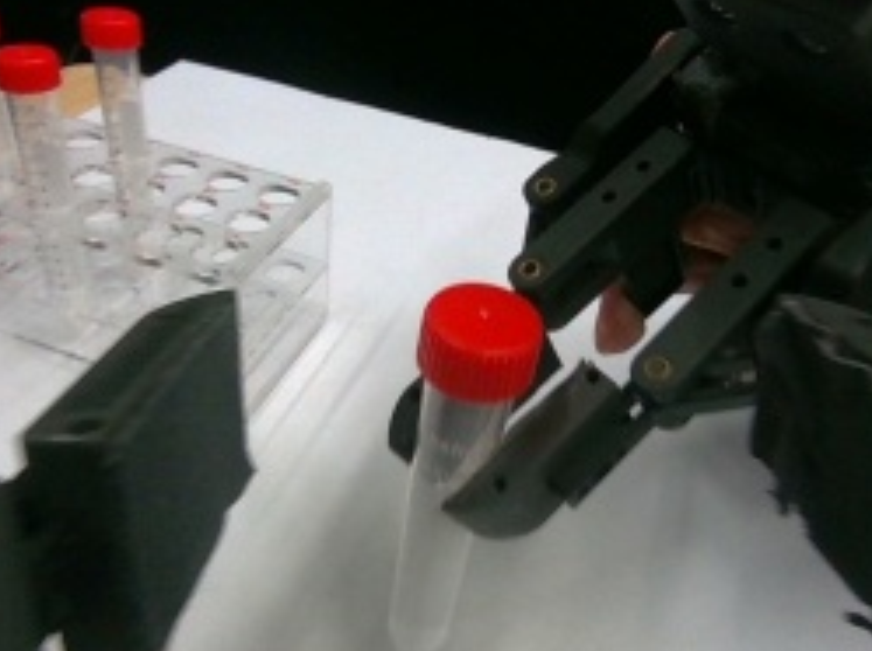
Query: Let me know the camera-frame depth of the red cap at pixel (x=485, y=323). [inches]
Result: around 5.1 inches
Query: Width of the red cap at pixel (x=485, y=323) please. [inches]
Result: around 0.8 inches
